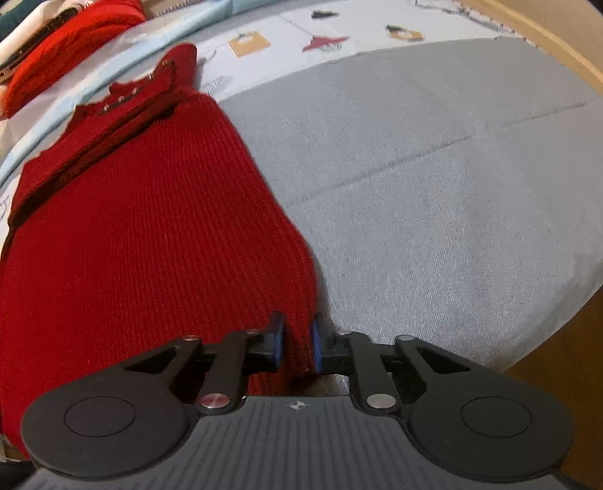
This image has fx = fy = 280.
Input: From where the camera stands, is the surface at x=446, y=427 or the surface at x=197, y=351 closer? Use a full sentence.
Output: From the camera's viewpoint, the closer of the surface at x=446, y=427 and the surface at x=197, y=351 is the surface at x=446, y=427.
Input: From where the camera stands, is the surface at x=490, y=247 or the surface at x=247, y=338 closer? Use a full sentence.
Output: From the camera's viewpoint, the closer of the surface at x=490, y=247 and the surface at x=247, y=338 is the surface at x=247, y=338.
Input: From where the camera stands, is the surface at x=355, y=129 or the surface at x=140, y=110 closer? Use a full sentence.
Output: From the camera's viewpoint, the closer of the surface at x=355, y=129 and the surface at x=140, y=110 is the surface at x=355, y=129.
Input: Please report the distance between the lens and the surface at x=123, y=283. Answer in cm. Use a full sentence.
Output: The z-distance from the camera to the surface at x=123, y=283 is 18.7 centimeters.
